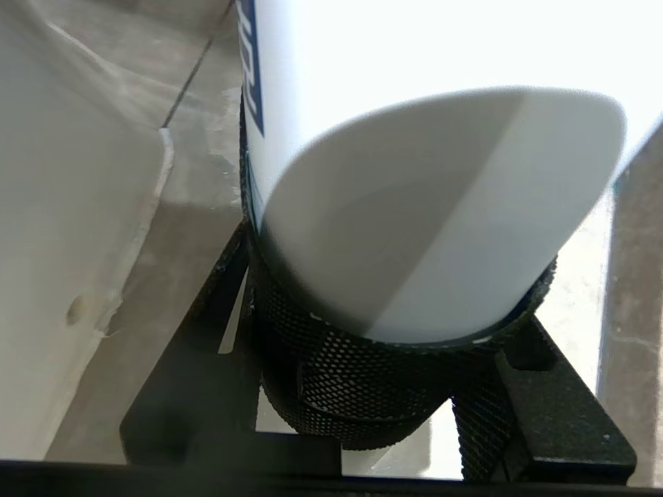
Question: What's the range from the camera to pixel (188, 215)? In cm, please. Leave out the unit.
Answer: 31.1

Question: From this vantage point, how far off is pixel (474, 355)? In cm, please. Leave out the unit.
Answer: 7.2

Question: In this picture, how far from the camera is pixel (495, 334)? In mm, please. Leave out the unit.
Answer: 72

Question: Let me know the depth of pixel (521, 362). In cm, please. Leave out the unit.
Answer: 8.3

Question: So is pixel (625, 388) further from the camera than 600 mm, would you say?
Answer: no

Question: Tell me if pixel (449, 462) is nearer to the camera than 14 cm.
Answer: no

